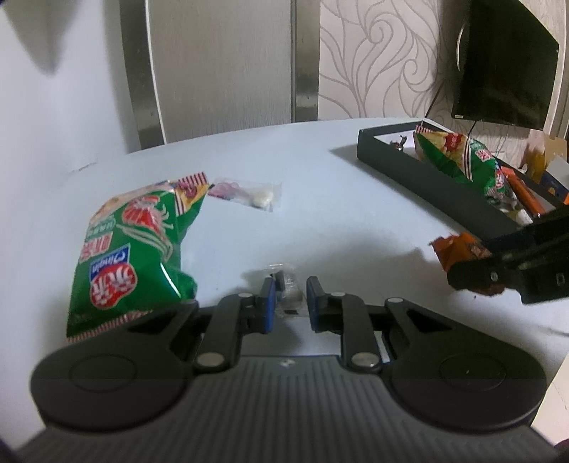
green chip bag position in the image: (131, 249)
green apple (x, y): Green apple not found
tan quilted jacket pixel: Can't see any tan quilted jacket
pale table pixel: (338, 199)
